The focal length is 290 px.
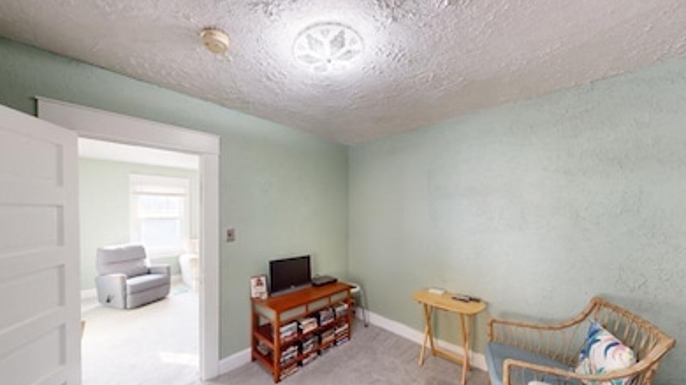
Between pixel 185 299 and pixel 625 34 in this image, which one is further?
pixel 185 299

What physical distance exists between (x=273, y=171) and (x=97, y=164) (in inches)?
147

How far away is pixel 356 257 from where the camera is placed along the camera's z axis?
11.0 feet

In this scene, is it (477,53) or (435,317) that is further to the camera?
(435,317)

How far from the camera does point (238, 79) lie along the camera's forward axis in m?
1.92

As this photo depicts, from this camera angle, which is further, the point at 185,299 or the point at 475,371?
the point at 185,299

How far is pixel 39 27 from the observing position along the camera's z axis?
137 centimetres

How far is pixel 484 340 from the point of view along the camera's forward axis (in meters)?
2.42

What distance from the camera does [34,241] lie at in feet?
4.17

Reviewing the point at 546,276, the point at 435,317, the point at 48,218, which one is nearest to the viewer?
the point at 48,218

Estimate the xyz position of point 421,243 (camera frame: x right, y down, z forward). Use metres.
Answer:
(0.76, 0.55, 2.86)

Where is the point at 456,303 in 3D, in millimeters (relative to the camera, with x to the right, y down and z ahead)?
(916, 945, 2344)

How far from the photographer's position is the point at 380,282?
10.3 ft

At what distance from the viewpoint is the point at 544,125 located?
2.24m

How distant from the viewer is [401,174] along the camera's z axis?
3.05 m

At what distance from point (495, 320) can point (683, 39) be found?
1849 millimetres

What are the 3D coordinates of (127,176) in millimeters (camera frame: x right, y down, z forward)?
(-3685, -204, 4711)

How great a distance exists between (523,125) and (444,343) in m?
2.00

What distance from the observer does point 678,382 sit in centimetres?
169

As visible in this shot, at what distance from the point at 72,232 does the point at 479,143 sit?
292 cm

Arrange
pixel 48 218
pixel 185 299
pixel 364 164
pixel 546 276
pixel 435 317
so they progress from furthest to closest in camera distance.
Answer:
pixel 185 299
pixel 364 164
pixel 435 317
pixel 546 276
pixel 48 218

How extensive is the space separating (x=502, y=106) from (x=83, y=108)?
2.93 meters

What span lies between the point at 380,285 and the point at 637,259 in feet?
6.59
